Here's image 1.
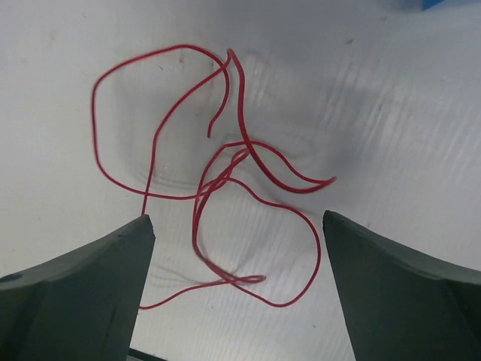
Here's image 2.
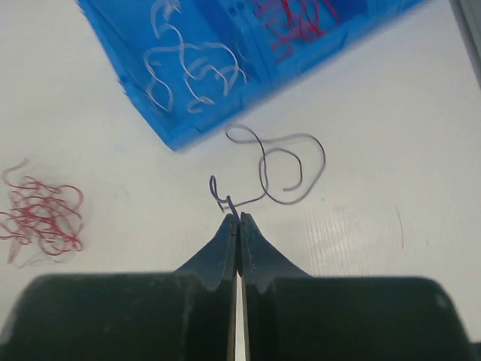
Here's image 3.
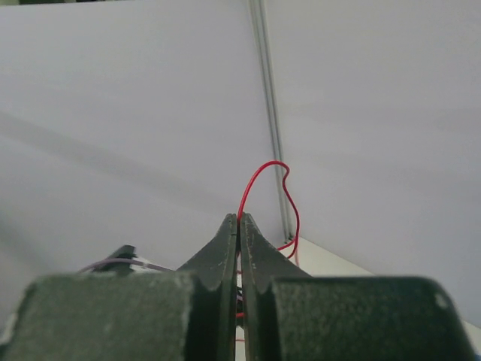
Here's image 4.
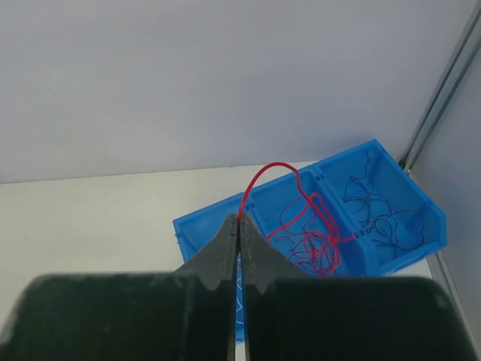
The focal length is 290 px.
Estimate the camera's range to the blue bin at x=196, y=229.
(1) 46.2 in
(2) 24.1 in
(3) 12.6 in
2
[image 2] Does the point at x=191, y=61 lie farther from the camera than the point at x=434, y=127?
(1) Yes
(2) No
1
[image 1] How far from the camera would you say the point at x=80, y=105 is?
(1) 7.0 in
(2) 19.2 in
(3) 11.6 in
1
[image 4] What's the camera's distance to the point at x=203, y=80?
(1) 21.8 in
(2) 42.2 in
1
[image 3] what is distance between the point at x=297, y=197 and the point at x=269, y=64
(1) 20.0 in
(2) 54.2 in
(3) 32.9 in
1
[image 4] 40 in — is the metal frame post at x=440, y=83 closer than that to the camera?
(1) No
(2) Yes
2
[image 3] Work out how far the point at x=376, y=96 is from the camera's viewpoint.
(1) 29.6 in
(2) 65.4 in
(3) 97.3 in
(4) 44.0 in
1
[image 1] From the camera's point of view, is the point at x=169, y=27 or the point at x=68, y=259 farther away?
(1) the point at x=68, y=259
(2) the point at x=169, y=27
2
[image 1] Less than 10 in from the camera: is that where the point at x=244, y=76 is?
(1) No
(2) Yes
2
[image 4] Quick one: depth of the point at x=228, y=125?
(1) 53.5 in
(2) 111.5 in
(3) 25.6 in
3
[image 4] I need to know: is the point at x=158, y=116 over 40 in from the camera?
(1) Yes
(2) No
2
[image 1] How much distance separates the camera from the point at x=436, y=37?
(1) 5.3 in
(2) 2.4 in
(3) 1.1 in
1
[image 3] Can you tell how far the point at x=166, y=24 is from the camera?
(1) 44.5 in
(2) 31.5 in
2
